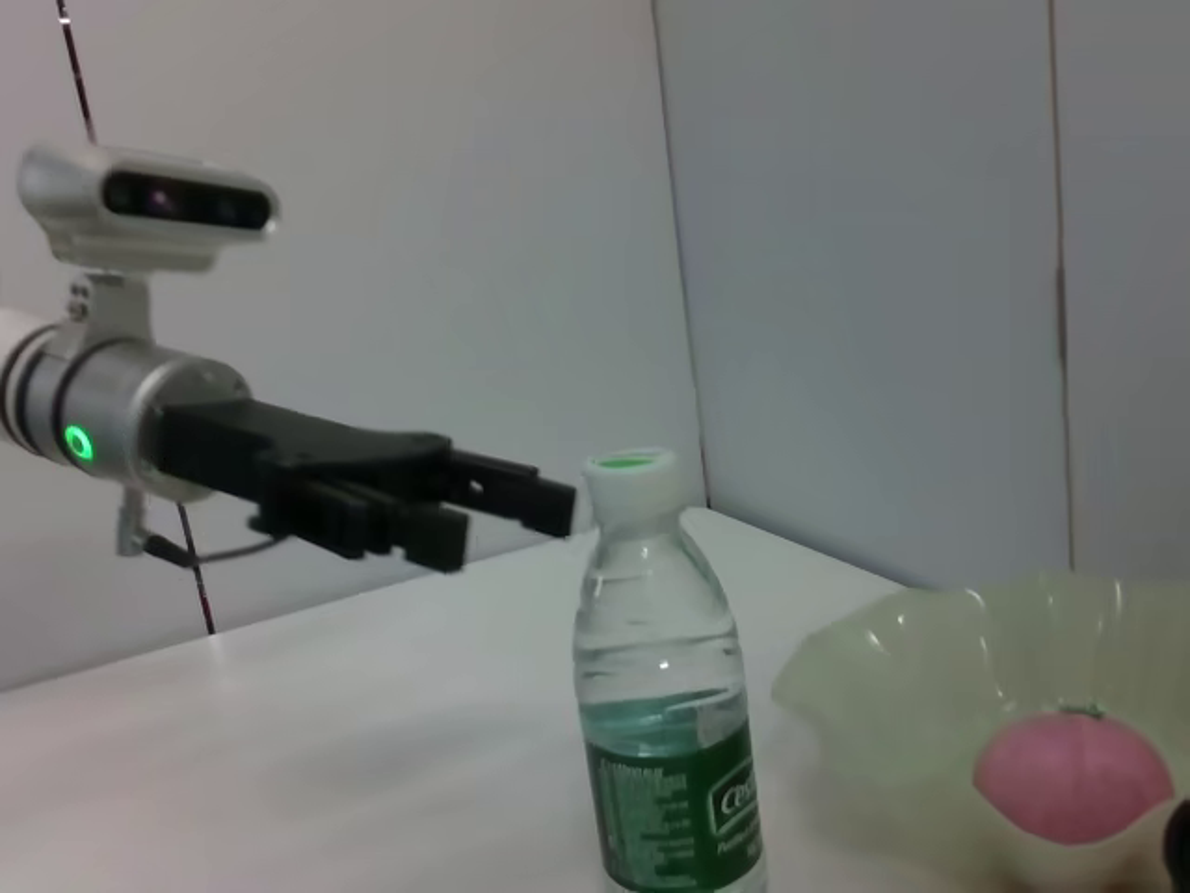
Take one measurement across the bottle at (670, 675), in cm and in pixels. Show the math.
Physical size ≈ 5.9 cm
Edge pixels: (574, 686), (742, 667)
Apparent size = √((742 − 574)² + (686 − 667)²) = 169 px
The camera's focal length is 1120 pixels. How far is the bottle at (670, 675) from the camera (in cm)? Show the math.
Depth = focal length × physical size ÷ apparent size = 1120 × 5.9 ÷ 169 = 39.1 cm
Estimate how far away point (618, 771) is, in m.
0.391
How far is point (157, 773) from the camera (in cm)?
59.8
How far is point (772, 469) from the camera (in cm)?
83.7
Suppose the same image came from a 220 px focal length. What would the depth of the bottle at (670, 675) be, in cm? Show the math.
Depth = focal length × physical size ÷ apparent size = 220 × 5.9 ÷ 169 = 7.7 cm
